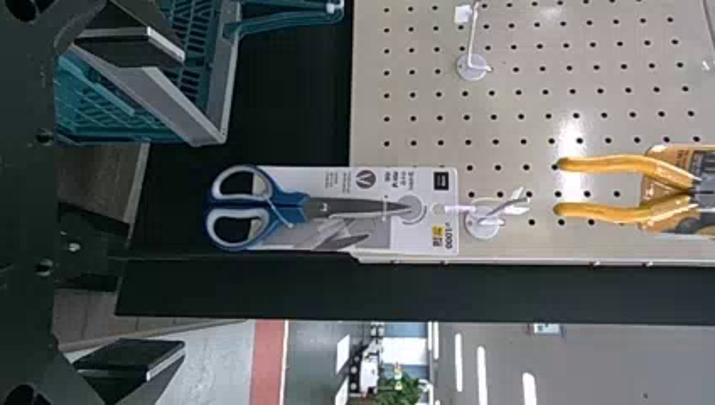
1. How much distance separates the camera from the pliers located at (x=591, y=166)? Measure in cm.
It's about 28.3 centimetres away.
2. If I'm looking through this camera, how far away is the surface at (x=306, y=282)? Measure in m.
About 0.399 metres.
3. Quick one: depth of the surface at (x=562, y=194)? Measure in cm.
Somewhere near 36.9 centimetres.
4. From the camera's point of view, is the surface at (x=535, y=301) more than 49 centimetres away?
no
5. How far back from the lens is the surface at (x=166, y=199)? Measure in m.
About 0.431 metres from the camera.
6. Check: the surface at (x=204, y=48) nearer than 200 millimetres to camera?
no
